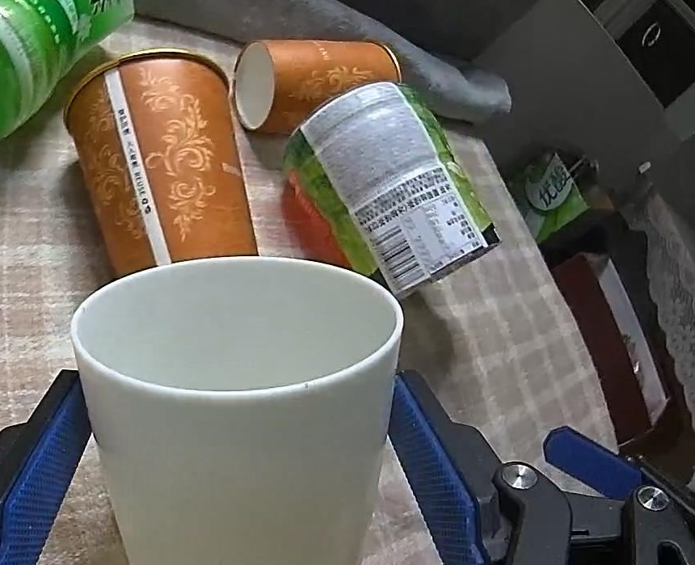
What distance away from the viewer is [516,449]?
0.290 m

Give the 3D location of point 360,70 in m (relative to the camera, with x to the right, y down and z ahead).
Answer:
(0.011, -0.118, 0.263)

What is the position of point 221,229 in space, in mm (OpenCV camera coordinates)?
(-42, -17, 160)

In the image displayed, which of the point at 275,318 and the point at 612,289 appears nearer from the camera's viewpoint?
the point at 275,318

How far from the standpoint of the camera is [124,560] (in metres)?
0.134

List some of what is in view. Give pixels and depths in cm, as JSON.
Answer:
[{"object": "green bottle", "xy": [32, 49], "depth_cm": 13.9}, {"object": "white cup", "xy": [242, 437], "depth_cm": 8.0}, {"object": "green label", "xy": [388, 179], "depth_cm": 21.5}, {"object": "orange paper cup", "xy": [162, 170], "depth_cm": 15.3}]

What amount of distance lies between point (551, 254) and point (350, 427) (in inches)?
31.21

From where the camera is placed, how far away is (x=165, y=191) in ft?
0.500

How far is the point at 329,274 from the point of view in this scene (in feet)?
0.427

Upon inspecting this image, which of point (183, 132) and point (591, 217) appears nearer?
point (183, 132)

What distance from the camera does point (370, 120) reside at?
8.52 inches

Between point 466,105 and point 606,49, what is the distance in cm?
29.5

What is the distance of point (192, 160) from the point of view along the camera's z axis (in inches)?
6.23

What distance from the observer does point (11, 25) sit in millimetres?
129

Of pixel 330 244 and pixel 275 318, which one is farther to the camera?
pixel 330 244

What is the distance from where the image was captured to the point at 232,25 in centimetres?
29.6

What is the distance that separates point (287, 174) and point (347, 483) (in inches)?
7.19

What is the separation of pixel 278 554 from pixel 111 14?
240mm
